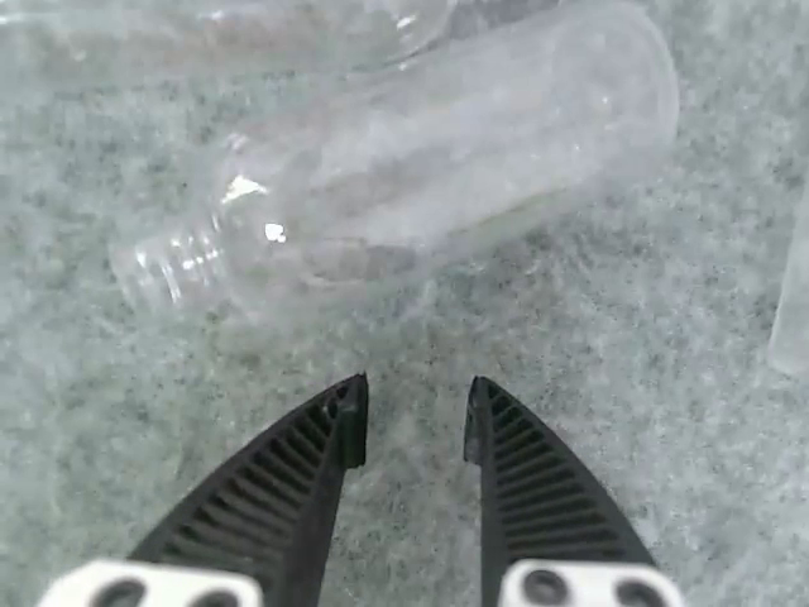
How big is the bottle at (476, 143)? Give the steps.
True span ≈ 14.9 cm
Endpoints: (122, 285), (671, 66)
Span in pixels = √((671 − 122)² + (285 − 66)²) = 591 px
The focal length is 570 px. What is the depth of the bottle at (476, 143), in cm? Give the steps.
Depth = focal length × true span / span in pixels = 570 × 14.9 / 591 = 14.4 cm
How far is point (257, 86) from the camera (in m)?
0.135
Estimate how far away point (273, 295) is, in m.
0.132
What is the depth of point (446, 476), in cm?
13.6
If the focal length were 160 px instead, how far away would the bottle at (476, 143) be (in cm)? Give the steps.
Depth = focal length × true span / span in pixels = 160 × 14.9 / 591 = 4.0 cm
